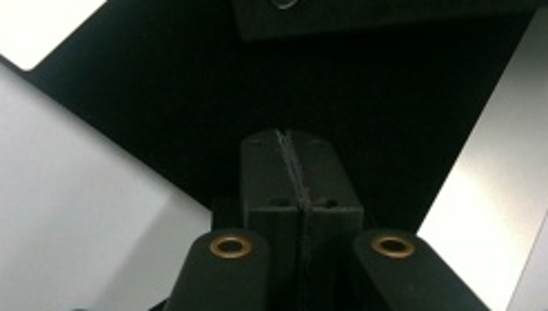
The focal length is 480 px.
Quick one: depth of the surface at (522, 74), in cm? around 16 centimeters
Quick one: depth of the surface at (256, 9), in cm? around 14 centimeters
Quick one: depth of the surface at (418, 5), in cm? around 13 centimeters
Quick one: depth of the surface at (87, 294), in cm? around 10 centimeters
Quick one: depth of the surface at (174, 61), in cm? around 13 centimeters
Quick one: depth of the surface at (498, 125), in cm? around 15 centimeters
